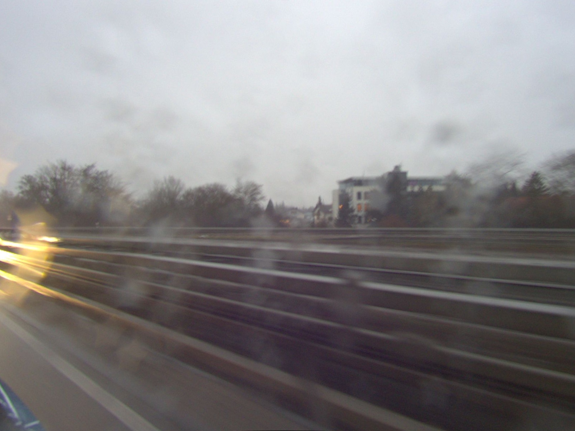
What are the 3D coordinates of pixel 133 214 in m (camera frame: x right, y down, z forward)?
(-20.11, -0.07, 46.70)

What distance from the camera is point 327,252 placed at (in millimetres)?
4284

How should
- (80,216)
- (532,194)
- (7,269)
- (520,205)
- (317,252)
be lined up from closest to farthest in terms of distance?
(317,252)
(7,269)
(520,205)
(532,194)
(80,216)

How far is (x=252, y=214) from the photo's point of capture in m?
58.5

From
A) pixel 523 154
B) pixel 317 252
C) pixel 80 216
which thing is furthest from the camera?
pixel 80 216

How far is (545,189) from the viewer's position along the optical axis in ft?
114

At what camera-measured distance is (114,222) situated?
4596 cm

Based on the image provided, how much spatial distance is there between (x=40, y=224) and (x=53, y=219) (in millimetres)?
11249

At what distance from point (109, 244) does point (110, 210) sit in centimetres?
4311

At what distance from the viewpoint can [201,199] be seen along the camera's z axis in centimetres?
7660

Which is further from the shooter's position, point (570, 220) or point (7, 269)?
point (570, 220)

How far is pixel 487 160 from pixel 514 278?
36.9m

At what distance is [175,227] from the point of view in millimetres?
36626

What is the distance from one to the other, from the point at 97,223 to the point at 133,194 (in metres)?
7.60

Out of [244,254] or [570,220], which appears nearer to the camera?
[244,254]

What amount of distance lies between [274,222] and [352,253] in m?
49.4

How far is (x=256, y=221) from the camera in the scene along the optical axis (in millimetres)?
57559

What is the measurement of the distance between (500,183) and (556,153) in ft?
27.8

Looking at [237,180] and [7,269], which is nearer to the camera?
[7,269]

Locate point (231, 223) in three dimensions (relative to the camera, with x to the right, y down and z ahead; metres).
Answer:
(-10.57, 1.54, 67.69)

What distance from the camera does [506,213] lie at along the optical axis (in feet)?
97.0

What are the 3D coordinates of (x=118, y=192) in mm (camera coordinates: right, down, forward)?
(-22421, -2961, 47494)

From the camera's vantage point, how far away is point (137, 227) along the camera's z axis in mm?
42928
